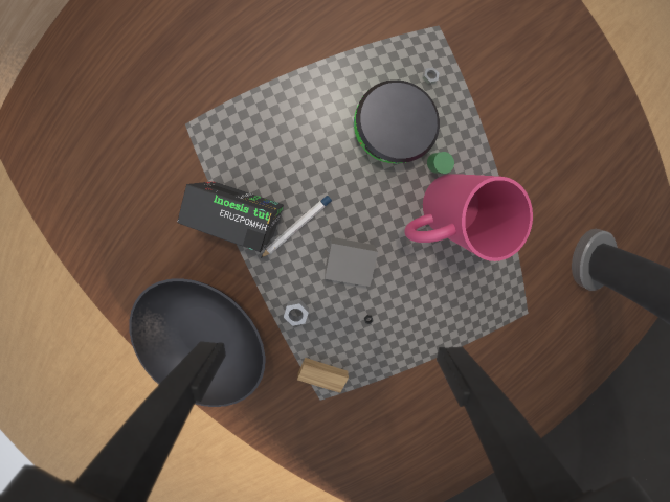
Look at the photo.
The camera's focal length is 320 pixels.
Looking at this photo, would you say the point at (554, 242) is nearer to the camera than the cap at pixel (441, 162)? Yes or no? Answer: no
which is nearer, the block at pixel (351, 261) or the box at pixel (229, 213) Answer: box
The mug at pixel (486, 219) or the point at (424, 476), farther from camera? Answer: point at (424, 476)
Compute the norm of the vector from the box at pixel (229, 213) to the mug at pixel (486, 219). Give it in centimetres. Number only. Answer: 26.1
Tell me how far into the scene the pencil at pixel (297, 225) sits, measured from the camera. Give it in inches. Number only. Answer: 13.1
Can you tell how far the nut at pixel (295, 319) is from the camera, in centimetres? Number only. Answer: 36.0
